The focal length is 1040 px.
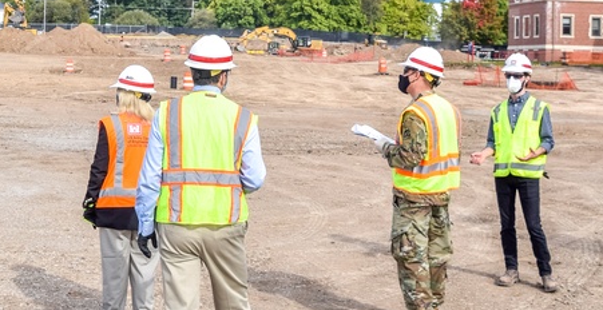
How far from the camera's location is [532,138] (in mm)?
9276

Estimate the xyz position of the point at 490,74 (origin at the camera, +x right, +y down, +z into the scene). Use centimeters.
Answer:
(880, -383, 5045)

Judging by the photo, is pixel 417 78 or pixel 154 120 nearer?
pixel 154 120

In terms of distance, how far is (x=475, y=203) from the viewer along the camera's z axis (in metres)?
14.6

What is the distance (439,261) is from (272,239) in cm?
387

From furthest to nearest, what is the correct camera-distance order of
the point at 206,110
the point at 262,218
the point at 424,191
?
the point at 262,218, the point at 424,191, the point at 206,110

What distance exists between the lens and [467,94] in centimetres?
3809

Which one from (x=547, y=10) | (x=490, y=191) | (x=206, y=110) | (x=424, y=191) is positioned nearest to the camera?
(x=206, y=110)

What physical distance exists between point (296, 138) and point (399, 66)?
35.0 m

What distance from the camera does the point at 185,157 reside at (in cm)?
580

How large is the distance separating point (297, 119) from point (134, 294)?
19.5 meters

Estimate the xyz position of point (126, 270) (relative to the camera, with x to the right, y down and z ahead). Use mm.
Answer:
(-1266, 840, 7450)

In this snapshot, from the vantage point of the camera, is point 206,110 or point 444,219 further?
point 444,219

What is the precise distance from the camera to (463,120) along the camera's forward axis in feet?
90.3

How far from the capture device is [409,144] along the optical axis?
24.8ft

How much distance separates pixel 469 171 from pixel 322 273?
8.26 meters

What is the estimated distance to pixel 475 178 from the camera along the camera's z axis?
56.0ft

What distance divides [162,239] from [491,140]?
4.43 meters

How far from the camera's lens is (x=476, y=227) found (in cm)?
1281

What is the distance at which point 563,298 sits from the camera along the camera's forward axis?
368 inches

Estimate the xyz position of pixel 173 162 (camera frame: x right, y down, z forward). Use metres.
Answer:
(-0.72, 0.04, 5.79)

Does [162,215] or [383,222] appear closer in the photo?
[162,215]

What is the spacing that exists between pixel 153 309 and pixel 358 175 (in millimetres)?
9249
